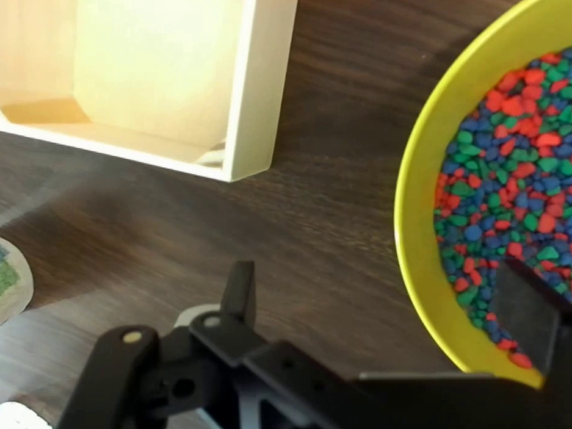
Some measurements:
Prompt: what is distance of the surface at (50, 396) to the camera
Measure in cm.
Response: about 32.3cm

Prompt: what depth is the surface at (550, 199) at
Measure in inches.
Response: about 8.0in

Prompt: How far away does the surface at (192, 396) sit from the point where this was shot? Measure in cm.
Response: about 11.6cm

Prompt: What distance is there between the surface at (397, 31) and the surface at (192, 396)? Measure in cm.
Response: about 19.1cm

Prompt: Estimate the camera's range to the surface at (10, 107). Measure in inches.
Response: about 8.8in

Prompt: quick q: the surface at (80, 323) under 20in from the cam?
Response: yes

